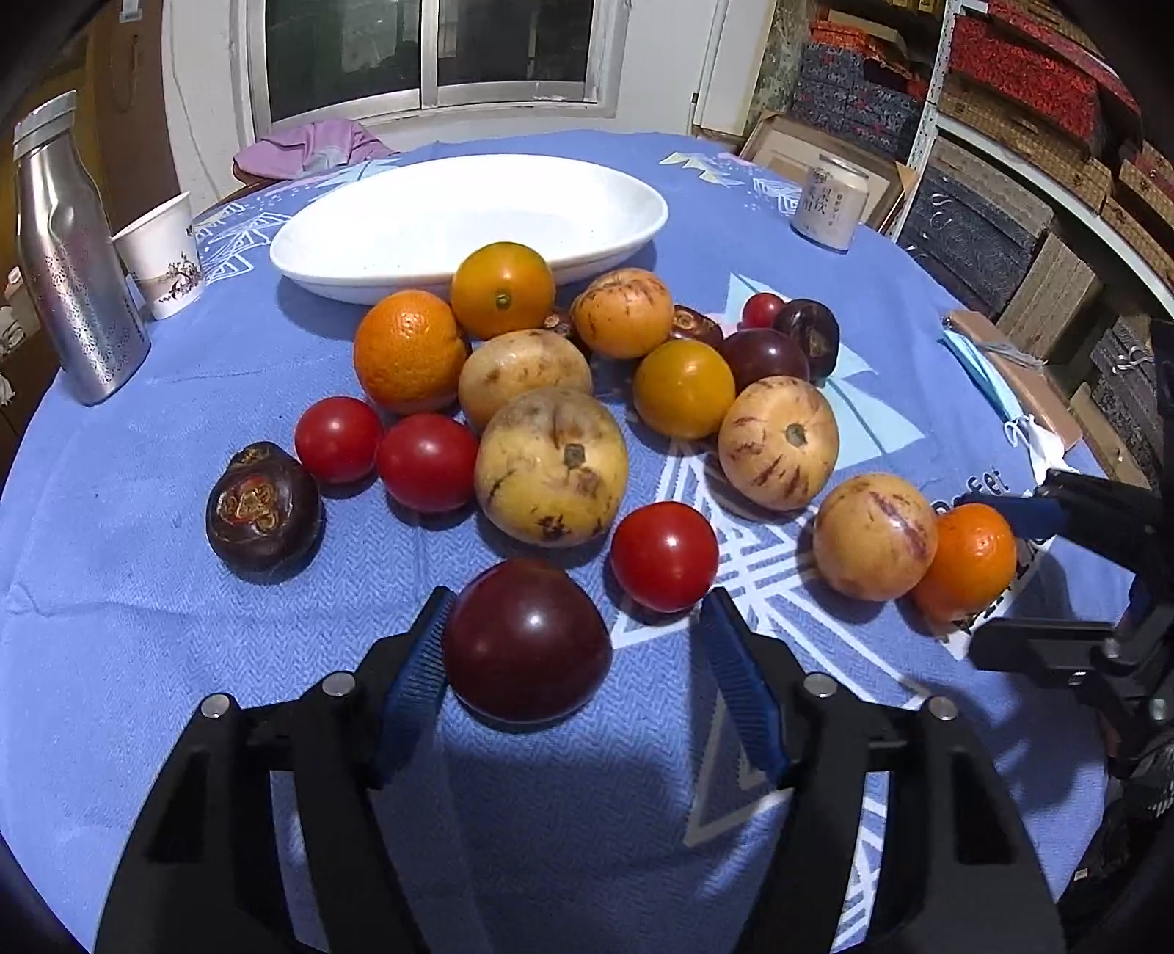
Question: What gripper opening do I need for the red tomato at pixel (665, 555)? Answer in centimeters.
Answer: 3.1cm

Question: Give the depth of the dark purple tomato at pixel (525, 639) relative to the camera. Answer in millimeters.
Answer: 86mm

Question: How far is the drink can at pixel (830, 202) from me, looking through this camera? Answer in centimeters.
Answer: 31.2cm

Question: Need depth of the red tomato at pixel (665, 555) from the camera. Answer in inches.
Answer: 4.5in

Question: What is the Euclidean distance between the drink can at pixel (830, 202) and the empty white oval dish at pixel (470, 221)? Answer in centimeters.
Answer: 32.2cm

